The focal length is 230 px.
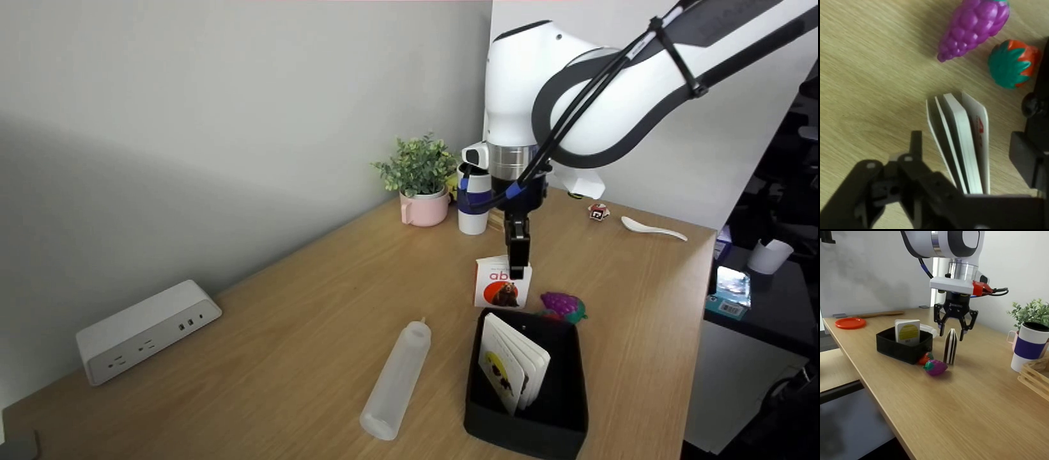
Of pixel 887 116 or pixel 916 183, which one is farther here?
pixel 887 116

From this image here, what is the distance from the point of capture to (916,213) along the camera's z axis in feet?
0.340

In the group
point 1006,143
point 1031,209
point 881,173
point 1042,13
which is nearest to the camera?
point 1031,209

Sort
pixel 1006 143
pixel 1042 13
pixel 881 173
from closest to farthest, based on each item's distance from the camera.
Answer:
pixel 881 173
pixel 1042 13
pixel 1006 143

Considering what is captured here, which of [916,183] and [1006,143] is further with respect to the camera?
[1006,143]

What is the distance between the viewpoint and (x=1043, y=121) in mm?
222

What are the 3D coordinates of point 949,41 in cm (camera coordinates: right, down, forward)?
(1.3, -6.6, 21.1)

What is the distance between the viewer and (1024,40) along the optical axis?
0.795 ft

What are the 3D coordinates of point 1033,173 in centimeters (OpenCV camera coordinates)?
(5.7, 3.4, 13.7)

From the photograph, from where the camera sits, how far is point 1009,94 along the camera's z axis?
25.6cm

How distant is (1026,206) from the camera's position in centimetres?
9.2

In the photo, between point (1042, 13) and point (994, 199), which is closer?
point (994, 199)

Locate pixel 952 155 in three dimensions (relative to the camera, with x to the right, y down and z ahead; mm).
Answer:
(13, 29, 162)

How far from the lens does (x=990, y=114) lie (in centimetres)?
26.0

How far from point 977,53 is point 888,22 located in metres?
0.095

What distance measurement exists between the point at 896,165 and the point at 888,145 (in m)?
0.147

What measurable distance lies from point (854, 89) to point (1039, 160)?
0.190 m

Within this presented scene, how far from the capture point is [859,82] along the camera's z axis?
0.244 m

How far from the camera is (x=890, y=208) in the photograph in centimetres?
28.2

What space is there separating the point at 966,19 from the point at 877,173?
0.150 metres

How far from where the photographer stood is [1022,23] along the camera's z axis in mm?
239

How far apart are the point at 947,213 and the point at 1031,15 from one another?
22.7 cm

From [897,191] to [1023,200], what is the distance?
0.058m
